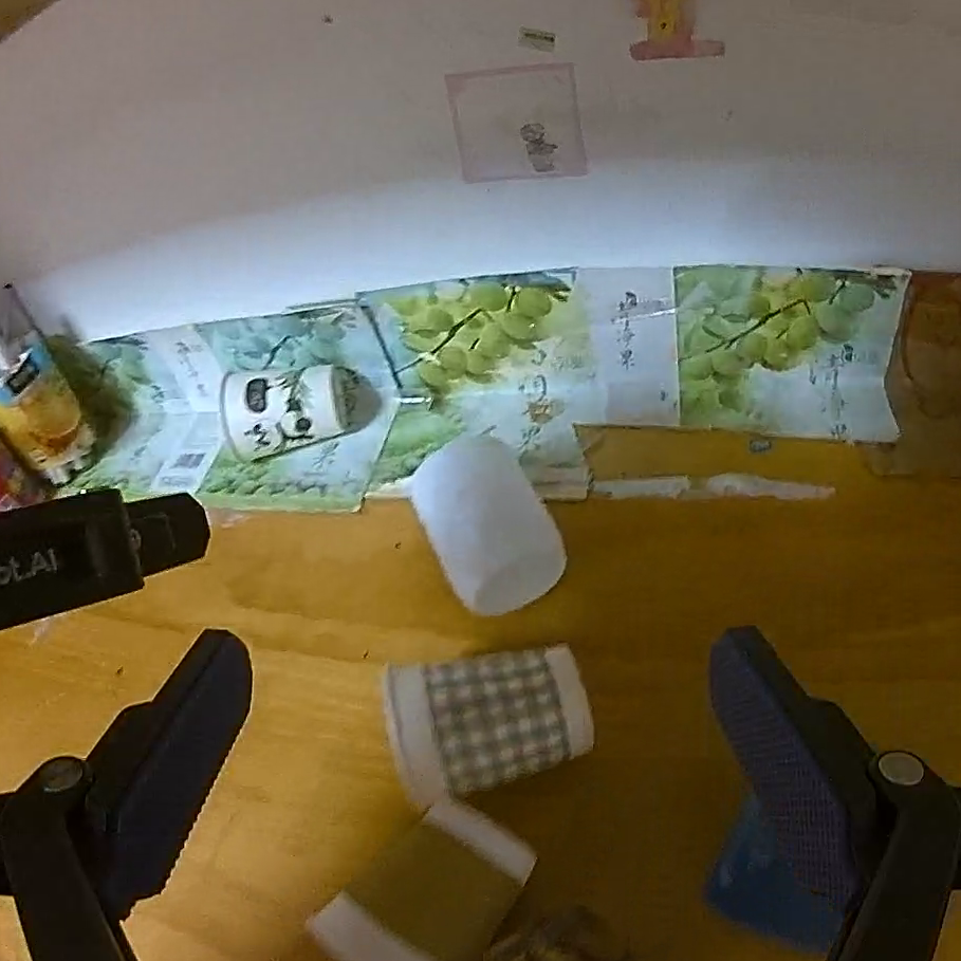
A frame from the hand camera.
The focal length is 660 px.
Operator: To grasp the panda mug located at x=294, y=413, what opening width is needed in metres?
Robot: Approximately 0.056 m
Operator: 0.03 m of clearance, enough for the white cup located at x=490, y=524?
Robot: No
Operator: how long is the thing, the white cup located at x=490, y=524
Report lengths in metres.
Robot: Approximately 0.100 m
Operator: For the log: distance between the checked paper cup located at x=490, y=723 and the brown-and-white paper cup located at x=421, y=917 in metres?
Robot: Approximately 0.087 m
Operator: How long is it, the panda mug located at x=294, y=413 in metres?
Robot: Approximately 0.104 m
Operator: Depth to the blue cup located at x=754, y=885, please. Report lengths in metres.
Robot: Approximately 0.190 m
